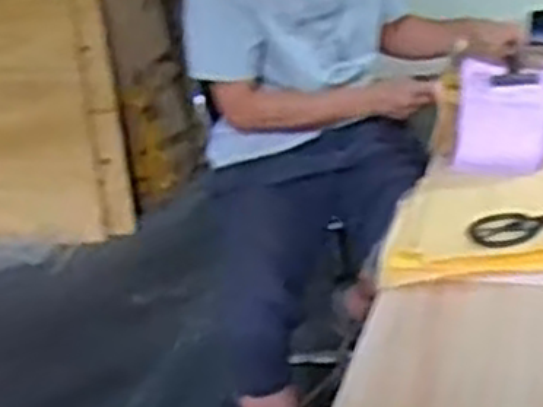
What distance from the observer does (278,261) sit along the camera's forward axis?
204.0cm

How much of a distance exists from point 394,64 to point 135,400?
1.025 meters

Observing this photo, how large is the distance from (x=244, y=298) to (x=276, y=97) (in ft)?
1.258

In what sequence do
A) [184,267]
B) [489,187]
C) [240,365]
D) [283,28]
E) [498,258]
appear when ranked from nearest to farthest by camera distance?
1. [498,258]
2. [489,187]
3. [283,28]
4. [240,365]
5. [184,267]

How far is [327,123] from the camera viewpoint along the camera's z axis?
2013mm

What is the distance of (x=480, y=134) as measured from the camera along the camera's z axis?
5.104 ft

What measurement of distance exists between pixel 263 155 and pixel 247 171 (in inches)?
1.66

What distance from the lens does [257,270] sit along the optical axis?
2050 millimetres

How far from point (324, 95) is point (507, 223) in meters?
0.721

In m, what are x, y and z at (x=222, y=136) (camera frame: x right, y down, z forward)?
(-0.087, -0.122, 1.996)

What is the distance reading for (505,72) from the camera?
59.97 inches

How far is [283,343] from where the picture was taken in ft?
6.659

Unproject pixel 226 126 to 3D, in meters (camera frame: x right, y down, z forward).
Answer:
(-0.079, -0.140, 1.983)

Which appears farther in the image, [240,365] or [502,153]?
[240,365]

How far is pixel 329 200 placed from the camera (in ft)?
6.602

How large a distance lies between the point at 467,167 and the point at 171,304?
136.7 centimetres

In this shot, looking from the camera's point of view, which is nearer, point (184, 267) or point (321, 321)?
point (321, 321)

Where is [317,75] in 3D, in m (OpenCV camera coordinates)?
(0.083, -0.231, 1.957)

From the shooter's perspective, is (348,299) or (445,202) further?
(348,299)

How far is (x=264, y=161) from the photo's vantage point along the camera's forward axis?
202.6 cm

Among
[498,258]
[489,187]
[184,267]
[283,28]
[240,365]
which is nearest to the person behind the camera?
[498,258]

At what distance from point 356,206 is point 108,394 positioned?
1027 mm

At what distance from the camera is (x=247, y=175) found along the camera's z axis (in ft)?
6.669
